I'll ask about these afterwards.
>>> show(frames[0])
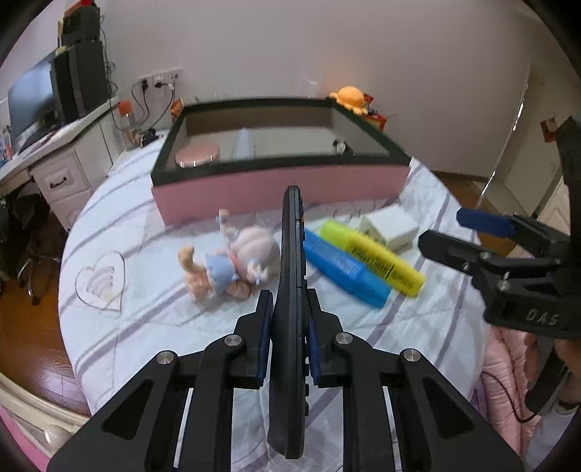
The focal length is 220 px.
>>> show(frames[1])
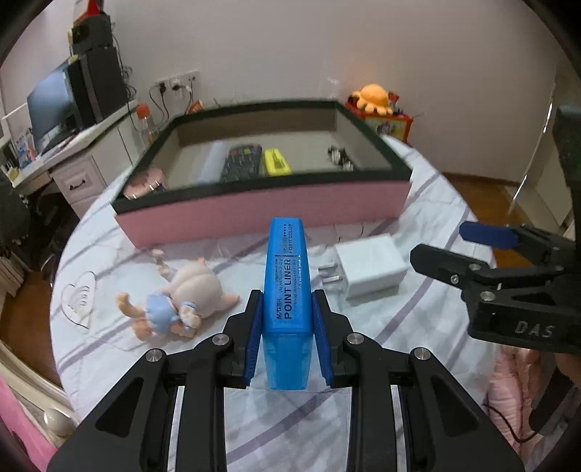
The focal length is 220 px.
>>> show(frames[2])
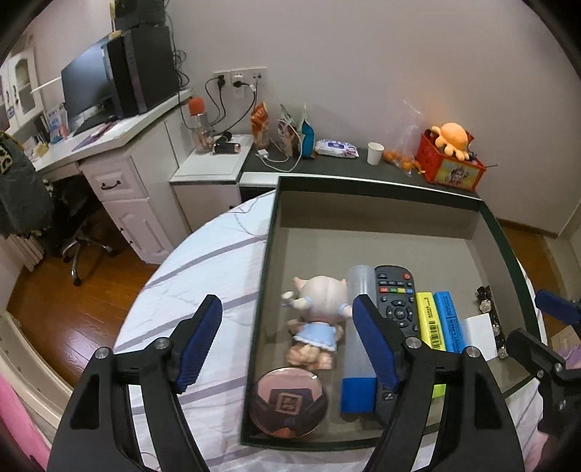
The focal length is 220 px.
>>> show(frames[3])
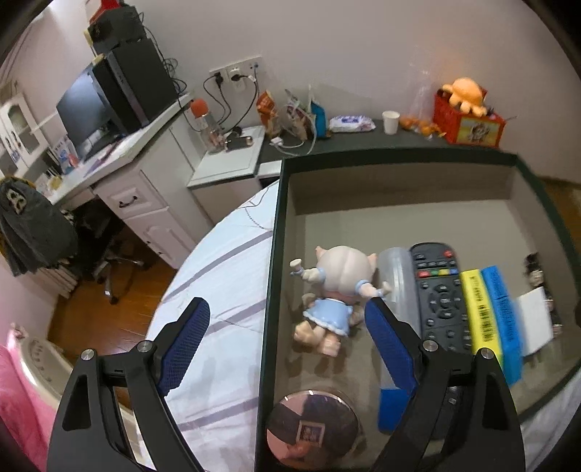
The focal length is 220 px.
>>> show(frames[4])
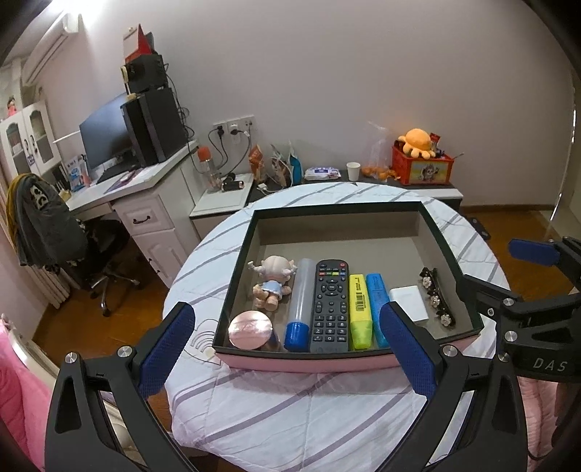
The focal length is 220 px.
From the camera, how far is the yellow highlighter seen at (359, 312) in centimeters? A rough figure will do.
24 cm.

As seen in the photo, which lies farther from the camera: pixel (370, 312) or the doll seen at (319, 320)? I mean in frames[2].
The doll seen at (319, 320).

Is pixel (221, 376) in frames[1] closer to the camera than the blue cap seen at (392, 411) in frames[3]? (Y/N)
Y.

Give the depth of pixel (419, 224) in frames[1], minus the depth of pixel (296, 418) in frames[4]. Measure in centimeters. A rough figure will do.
3 cm.

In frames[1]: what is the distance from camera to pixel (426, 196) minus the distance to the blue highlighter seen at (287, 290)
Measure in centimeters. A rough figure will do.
13 cm.

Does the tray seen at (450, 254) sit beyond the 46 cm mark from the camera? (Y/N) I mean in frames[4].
N.

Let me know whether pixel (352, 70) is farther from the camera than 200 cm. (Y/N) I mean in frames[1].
N.

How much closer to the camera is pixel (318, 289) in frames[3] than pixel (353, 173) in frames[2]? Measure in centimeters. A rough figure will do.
72 cm.

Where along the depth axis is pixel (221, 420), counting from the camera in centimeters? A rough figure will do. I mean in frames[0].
4 cm.

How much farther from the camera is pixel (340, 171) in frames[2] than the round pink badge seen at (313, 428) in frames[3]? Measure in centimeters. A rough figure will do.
80 cm.

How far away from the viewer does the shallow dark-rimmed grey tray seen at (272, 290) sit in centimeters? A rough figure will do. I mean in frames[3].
12 cm.

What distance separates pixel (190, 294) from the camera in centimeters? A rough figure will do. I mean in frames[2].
20 cm.

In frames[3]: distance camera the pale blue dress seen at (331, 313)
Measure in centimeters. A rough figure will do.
13 cm.

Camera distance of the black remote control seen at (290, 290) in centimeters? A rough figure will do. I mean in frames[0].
9 cm.

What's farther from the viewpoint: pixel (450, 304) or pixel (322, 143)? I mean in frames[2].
Pixel (322, 143).

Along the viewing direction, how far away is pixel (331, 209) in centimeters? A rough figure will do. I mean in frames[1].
20 cm.

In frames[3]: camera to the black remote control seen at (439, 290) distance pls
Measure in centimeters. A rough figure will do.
13 cm.

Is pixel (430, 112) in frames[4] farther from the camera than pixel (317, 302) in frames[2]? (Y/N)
Y.

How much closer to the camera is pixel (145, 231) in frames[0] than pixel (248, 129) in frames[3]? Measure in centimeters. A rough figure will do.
79 cm.

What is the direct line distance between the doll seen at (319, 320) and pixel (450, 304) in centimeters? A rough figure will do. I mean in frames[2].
14 cm.

